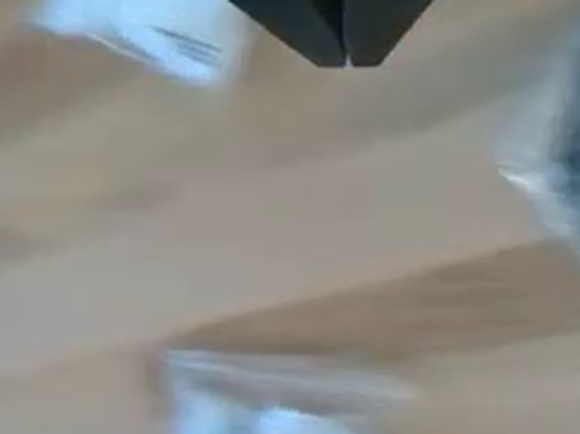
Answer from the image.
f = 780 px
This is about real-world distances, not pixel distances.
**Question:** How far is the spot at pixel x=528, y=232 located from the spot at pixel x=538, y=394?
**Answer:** 2.0 inches

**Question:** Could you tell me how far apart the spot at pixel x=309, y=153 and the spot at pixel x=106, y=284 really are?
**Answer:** 4.1 inches

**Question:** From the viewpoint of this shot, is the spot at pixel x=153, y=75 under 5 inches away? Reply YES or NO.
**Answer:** NO

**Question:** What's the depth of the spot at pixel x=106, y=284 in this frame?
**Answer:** 12.4 inches

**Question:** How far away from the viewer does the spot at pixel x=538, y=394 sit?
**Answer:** 9.3 inches

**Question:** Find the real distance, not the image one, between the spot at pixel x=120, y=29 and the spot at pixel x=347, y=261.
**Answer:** 4.4 inches

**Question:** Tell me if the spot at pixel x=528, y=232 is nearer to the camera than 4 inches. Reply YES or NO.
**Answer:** NO

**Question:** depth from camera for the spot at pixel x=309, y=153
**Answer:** 10.3 inches

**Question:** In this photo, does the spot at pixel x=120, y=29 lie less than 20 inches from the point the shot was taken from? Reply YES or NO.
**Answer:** YES

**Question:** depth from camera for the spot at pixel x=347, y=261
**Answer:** 10.3 inches

